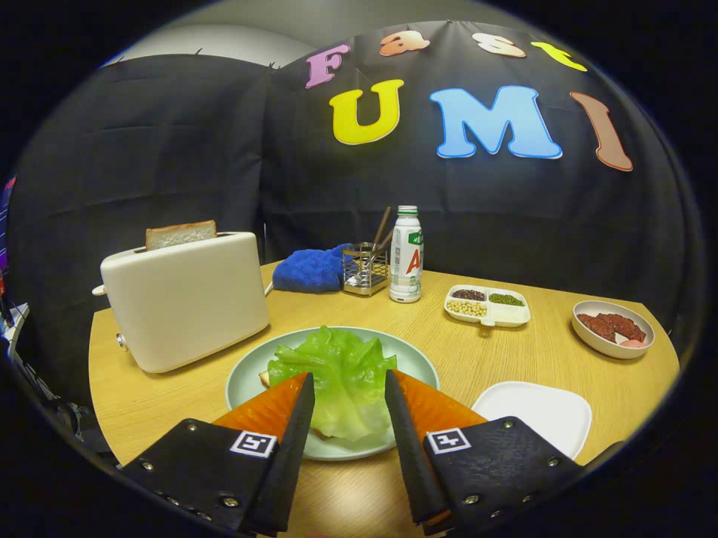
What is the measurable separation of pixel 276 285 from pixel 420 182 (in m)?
0.510

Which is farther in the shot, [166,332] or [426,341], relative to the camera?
[426,341]

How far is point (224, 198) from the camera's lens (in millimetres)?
936

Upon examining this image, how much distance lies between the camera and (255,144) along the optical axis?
98.0 centimetres

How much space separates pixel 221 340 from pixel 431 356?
277 mm

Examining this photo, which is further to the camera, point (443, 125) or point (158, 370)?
point (443, 125)

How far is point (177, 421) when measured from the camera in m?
0.141

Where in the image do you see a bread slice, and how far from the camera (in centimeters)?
(181,234), 26.8 centimeters

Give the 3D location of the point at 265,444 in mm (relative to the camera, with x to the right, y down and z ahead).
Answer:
(-31, 67, 57)

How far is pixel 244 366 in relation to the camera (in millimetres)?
216

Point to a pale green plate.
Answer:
(422, 364)

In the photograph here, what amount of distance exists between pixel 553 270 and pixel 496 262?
0.171 meters

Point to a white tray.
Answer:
[535,415]

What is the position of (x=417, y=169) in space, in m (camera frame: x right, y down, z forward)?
(0.174, -0.338, 0.653)

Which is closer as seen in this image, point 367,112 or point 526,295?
point 526,295

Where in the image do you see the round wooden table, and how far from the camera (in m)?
(501, 351), 0.278 m

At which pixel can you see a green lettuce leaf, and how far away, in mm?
(344,381), 146 mm

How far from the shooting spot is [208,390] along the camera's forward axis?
20.0 cm

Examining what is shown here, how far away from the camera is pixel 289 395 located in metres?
0.106

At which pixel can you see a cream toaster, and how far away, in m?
(187,302), 0.231 m

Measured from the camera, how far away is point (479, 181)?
559 mm

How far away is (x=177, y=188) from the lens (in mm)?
751

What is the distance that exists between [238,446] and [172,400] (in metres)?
0.221
